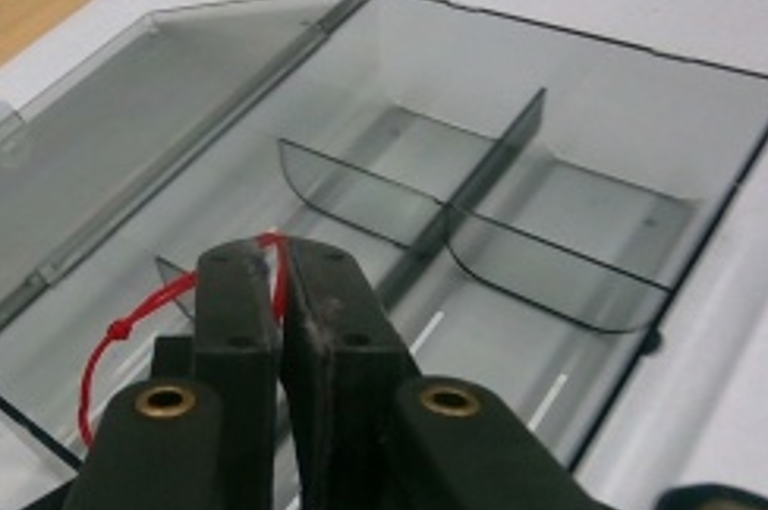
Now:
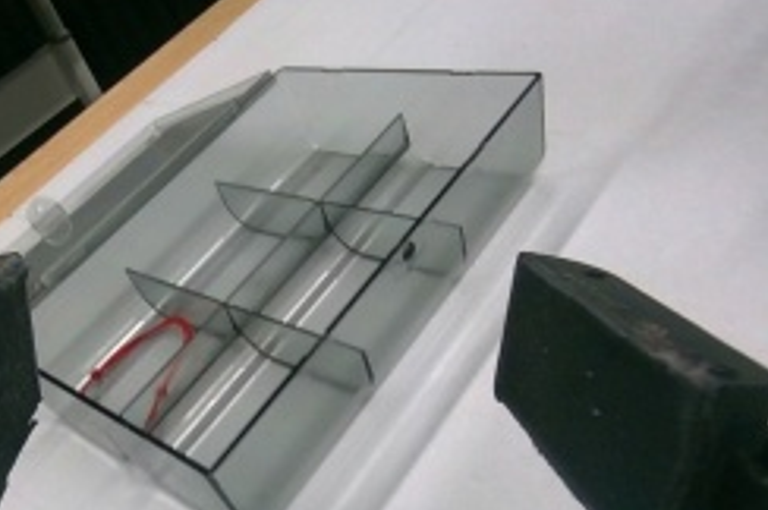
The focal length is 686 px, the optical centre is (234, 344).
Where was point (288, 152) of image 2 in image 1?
[358, 103]
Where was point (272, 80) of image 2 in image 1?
[365, 1]
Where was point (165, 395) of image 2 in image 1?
hidden
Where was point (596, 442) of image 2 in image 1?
on the gripper
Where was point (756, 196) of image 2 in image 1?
out of view
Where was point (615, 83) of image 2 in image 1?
out of view
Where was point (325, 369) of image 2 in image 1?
out of view
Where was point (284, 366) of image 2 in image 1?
hidden
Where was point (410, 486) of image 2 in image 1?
out of view
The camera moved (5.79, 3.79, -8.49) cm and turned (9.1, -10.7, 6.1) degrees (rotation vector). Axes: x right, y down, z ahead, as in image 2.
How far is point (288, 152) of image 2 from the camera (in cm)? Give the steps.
Match in image 1: (358, 103)
Lens distortion: small
With the camera's turn undone = (358, 103) rotated by (-9.1, 10.7, -6.1) degrees = (466, 193)
Parallax in x = 466 − 288 = 178 px
Pixels from centre = 466 − 234 = 232 px
Depth = (focal length × move right − pixels from centre × move ahead) ÷ parallax = (686 × 5.79 − 232 × (-8.49)) ÷ 178 = (3971.94 − (-1969.68)) ÷ 178 = 5941.62 ÷ 178 = 33.4 cm
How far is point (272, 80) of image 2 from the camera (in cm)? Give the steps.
Match in image 1: (365, 1)
Lens distortion: small
With the camera's turn undone = (365, 1) rotated by (-9.1, 10.7, -6.1) degrees = (459, 97)
Parallax in x = 459 − 272 = 187 px
Pixels from centre = 459 − 234 = 225 px
Depth = (focal length × move right − pixels from centre × move ahead) ÷ parallax = (686 × 5.79 − 225 × (-8.49)) ÷ 187 = (3971.94 − (-1910.25)) ÷ 187 = 5882.19 ÷ 187 = 31.5 cm
